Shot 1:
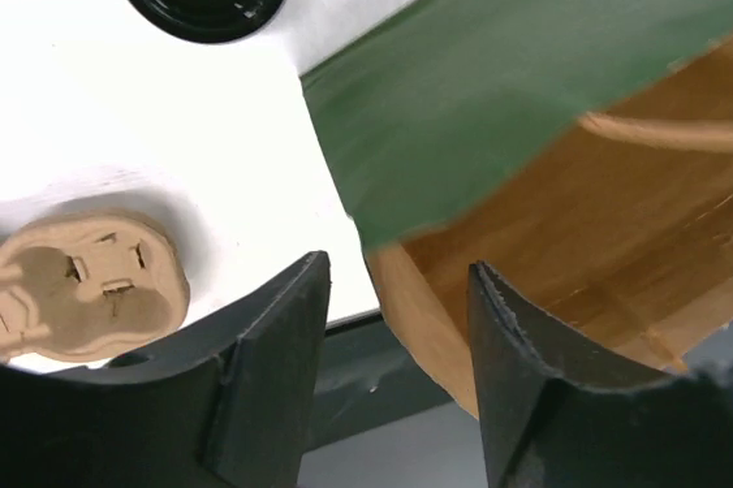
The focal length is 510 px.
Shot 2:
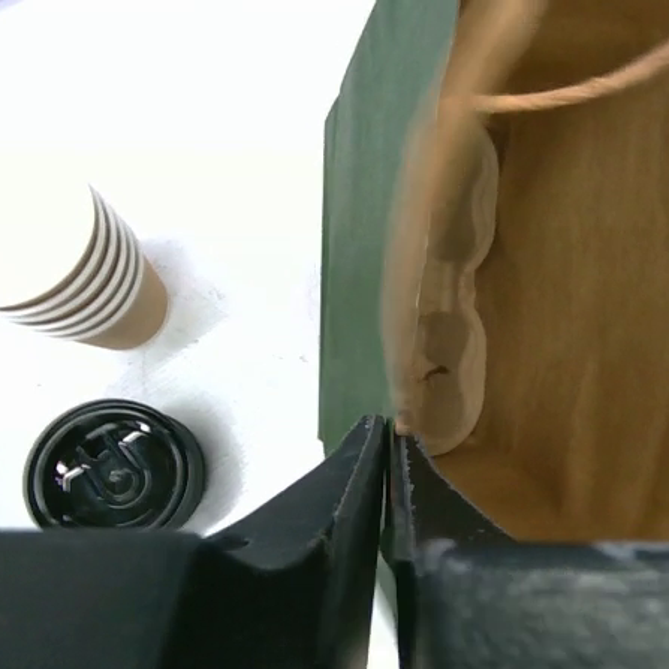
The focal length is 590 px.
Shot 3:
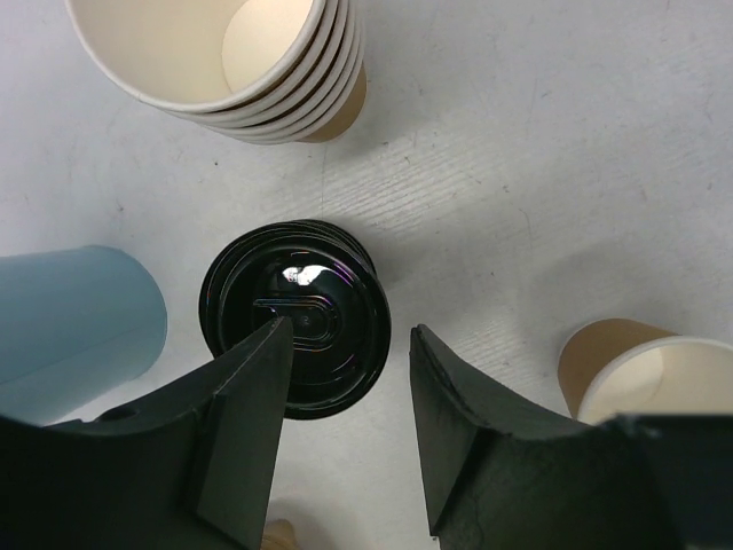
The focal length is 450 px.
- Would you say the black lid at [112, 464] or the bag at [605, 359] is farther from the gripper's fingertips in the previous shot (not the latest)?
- The black lid.
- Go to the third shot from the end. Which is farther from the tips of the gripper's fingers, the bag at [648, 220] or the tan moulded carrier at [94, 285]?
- The tan moulded carrier.
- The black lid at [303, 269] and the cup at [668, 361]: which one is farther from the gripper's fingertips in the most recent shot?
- The cup.
